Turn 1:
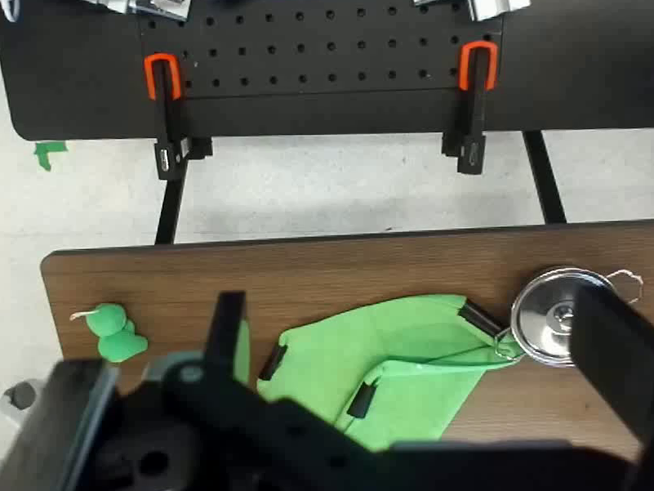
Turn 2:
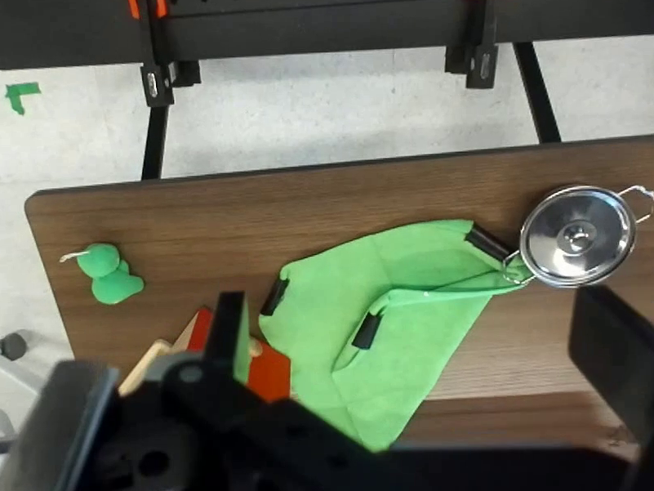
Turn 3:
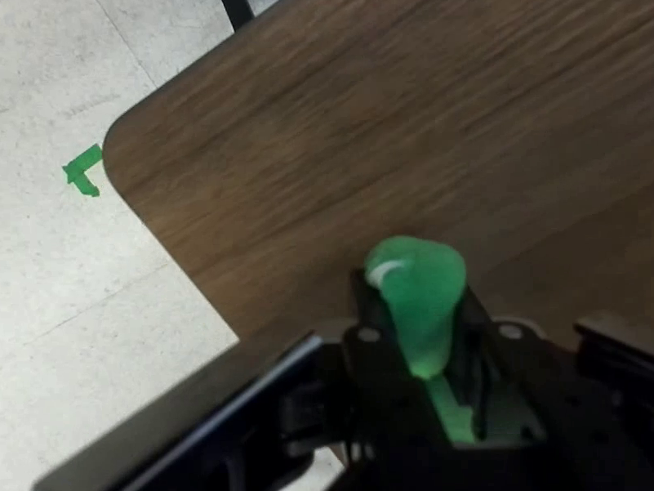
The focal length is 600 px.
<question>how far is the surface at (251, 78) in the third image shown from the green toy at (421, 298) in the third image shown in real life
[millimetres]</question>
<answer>The distance is about 77 mm.</answer>
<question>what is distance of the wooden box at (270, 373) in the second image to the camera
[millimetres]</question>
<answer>Roughly 599 mm from the viewpoint.</answer>
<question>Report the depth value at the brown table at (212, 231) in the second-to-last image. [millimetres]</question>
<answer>Its depth is about 581 mm.</answer>
